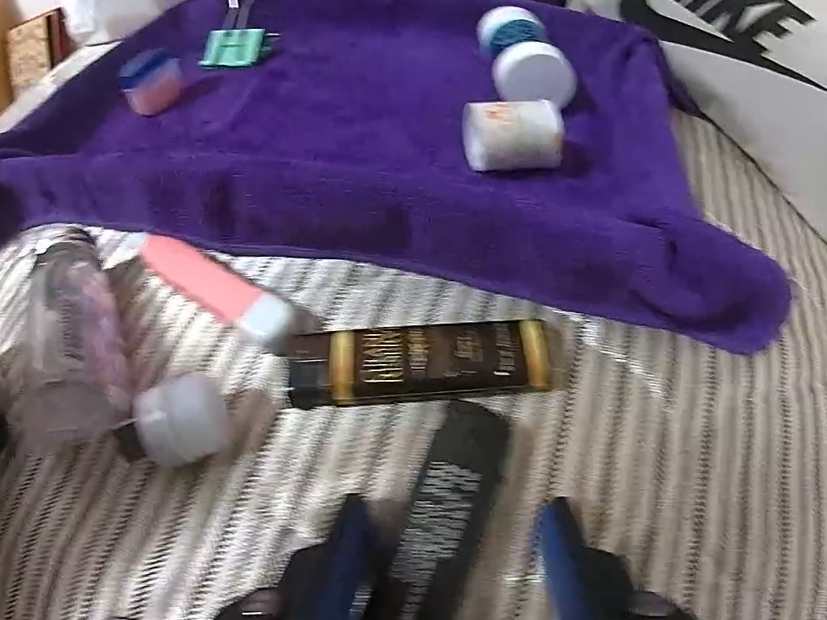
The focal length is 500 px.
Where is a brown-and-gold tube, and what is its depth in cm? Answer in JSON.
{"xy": [421, 363], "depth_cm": 13.7}
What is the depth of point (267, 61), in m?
0.24
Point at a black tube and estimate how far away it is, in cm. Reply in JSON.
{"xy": [453, 494], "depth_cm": 12.2}
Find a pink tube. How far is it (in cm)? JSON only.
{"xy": [212, 289], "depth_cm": 14.5}
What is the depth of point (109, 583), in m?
0.10
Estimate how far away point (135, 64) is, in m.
0.18
